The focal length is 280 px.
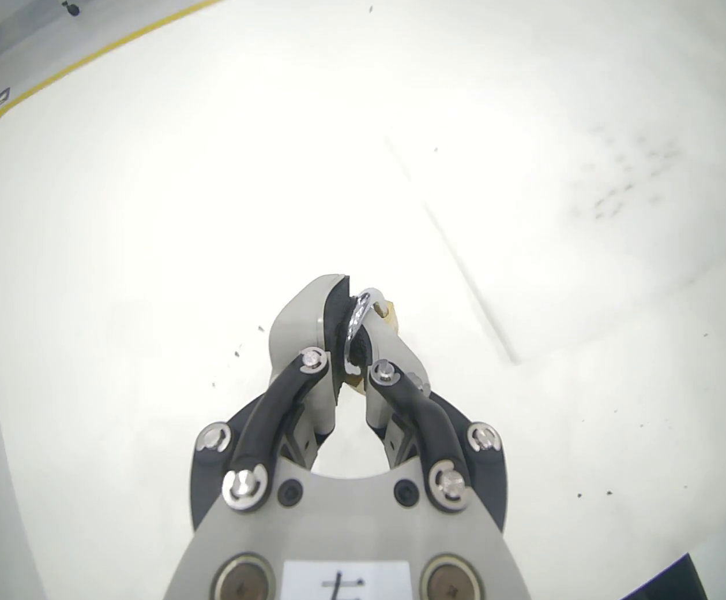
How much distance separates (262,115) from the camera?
0.22m

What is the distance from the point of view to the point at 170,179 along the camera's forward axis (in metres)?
0.21

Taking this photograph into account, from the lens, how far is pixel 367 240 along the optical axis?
19.8 cm

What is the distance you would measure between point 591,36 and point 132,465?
1.697 ft

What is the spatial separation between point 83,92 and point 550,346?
46.3cm

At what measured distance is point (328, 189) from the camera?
0.21 metres

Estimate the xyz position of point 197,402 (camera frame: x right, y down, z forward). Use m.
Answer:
(-0.113, 0.070, 0.180)

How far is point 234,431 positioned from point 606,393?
0.22 metres

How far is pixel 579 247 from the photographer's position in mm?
193

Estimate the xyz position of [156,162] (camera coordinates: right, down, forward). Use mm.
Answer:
(-171, -114, 214)

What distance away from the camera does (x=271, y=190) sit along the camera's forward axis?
0.678 feet

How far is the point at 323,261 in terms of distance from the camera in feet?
0.64

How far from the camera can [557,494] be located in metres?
0.17

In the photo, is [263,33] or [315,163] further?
[263,33]

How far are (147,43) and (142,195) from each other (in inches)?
7.01

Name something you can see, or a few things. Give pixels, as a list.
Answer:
- silver shackle (354, 327)

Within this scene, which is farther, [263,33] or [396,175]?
[263,33]

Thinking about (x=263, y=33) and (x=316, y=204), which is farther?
(x=263, y=33)
